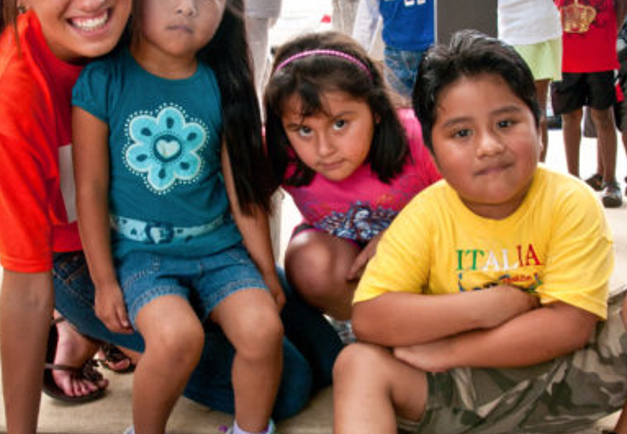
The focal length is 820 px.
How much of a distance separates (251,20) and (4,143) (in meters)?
2.23

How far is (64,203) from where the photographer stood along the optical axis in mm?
2003

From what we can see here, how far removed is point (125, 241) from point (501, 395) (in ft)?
3.11

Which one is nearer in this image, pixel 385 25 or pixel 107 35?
pixel 107 35

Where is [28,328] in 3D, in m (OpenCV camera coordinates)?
(-0.62, 0.24, 1.79)

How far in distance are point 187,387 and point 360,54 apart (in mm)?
974

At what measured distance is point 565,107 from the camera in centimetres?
457

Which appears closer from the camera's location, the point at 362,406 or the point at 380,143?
the point at 362,406

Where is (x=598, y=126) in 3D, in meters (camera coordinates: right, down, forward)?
(1.56, -0.49, 4.44)

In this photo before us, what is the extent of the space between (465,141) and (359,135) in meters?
0.39

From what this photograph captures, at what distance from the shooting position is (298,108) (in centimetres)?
203

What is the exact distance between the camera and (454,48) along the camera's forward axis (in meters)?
1.78

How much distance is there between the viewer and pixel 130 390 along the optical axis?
2277 millimetres

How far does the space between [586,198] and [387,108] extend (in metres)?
0.58

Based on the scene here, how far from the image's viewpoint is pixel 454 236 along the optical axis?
1.79 meters

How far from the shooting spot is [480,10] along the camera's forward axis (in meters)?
2.85

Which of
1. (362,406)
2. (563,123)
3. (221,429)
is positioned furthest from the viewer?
(563,123)

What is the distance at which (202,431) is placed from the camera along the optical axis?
205 cm

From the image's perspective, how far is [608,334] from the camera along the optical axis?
70.0 inches

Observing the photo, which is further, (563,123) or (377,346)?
(563,123)

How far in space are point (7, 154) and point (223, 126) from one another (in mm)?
514

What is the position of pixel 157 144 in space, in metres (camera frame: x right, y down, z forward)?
(-0.37, -0.17, 1.96)

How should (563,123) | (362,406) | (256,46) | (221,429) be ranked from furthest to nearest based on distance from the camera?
(563,123)
(256,46)
(221,429)
(362,406)
